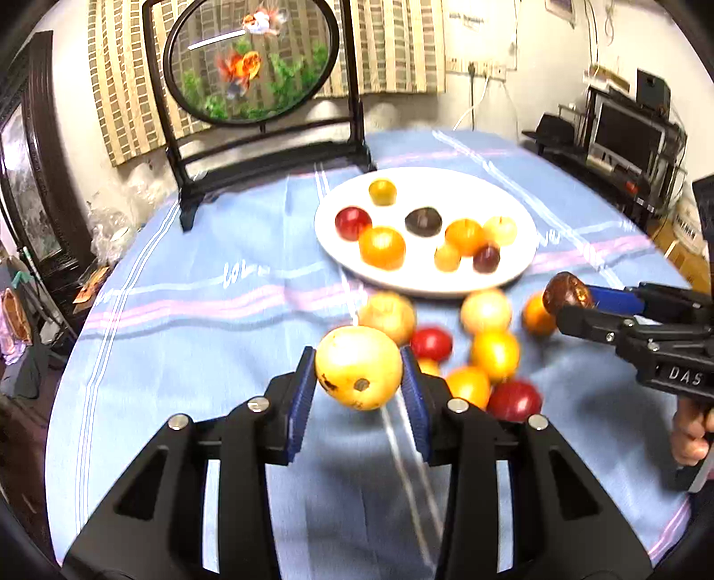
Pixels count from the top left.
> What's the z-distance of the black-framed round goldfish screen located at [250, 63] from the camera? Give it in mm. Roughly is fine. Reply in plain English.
Roughly 319 millimeters.
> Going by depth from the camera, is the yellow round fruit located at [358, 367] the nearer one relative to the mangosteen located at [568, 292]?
yes
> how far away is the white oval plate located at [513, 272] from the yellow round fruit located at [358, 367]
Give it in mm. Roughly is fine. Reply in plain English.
Roughly 183 millimeters.
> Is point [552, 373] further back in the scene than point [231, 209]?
no
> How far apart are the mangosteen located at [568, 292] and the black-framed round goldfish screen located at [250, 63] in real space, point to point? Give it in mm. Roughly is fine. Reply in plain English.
Around 514 millimeters.
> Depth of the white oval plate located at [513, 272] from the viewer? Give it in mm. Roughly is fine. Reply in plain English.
Somewhere near 215 millimeters.
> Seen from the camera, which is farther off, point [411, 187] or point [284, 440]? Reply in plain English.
Probably point [411, 187].
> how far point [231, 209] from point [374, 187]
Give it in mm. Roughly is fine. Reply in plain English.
Around 242 millimeters.
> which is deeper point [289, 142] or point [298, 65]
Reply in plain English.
Point [289, 142] sits farther back.
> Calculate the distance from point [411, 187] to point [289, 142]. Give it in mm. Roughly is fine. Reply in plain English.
852 millimeters
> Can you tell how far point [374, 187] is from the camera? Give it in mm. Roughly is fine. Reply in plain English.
Around 346 millimeters.
